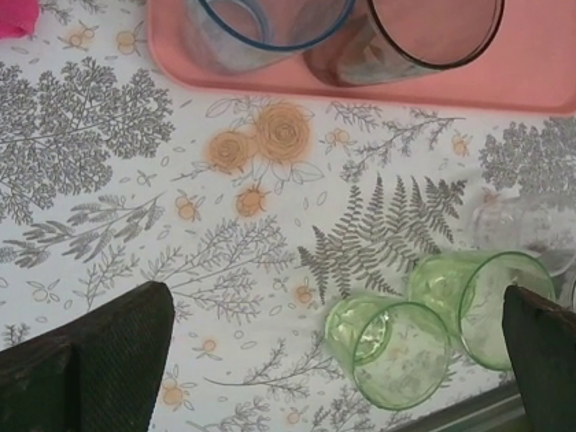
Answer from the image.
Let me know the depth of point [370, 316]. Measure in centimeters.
34.2 cm
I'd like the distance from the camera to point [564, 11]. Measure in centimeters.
46.2 cm
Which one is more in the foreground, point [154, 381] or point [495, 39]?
point [154, 381]
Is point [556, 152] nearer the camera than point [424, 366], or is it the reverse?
point [424, 366]
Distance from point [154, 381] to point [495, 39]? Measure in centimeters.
41.8 cm
